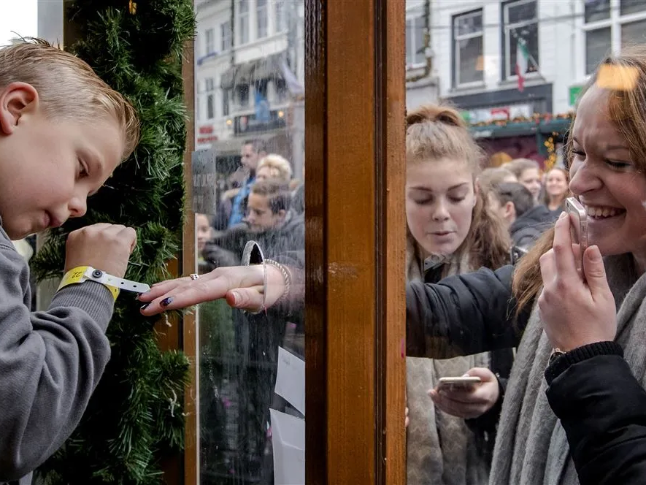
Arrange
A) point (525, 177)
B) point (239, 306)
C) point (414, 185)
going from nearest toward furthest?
1. point (414, 185)
2. point (239, 306)
3. point (525, 177)

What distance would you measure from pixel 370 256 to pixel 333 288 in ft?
0.23

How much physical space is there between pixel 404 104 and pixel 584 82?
0.29 m

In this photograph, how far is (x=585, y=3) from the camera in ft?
4.00

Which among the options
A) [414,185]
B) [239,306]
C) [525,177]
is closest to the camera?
[414,185]

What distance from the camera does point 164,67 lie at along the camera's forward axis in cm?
137

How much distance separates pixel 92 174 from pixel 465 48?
2.70 feet

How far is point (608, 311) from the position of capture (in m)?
0.91

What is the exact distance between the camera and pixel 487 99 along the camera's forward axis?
60.3 inches

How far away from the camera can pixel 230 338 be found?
143 cm

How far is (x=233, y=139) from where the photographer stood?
1.47 metres

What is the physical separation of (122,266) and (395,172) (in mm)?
483

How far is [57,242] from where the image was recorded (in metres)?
1.34

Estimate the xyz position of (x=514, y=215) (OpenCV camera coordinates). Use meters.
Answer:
(0.39, -0.05, 1.39)

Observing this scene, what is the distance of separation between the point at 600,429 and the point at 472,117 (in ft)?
2.52

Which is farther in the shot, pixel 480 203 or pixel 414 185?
pixel 480 203

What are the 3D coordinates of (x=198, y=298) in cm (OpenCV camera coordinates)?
(-22, 10, 121)

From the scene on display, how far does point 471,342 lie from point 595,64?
508 millimetres

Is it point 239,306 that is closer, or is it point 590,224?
point 590,224

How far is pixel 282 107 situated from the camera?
4.25 ft

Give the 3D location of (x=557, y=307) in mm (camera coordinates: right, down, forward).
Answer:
(324, 90, 944)

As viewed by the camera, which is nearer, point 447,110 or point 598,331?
point 598,331

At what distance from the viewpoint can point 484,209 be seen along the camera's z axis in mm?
1349
